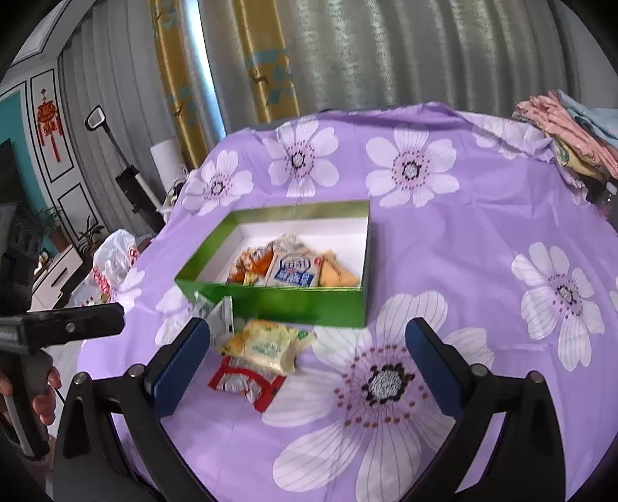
Given the surface at (x=458, y=88) and the surface at (x=138, y=400), return the one farther from the camera. -> The surface at (x=458, y=88)
Given the surface at (x=137, y=179) and the surface at (x=218, y=192), return the one farther from the camera. -> The surface at (x=137, y=179)
Given the surface at (x=248, y=201) and the surface at (x=513, y=246), return the one farther from the camera. -> The surface at (x=248, y=201)
Give the depth of the surface at (x=211, y=250) relative to the camera. -> 39.2 cm
Estimate how far the surface at (x=137, y=179) lies from the surface at (x=248, y=201) in the physical scene. -> 101.4 cm
how far is the surface at (x=458, y=88) from the surface at (x=138, y=400) in real life -> 116.7 cm
Roughly how far is the surface at (x=513, y=246) from the surface at (x=211, y=250) in the actual scene? -> 52.9 cm
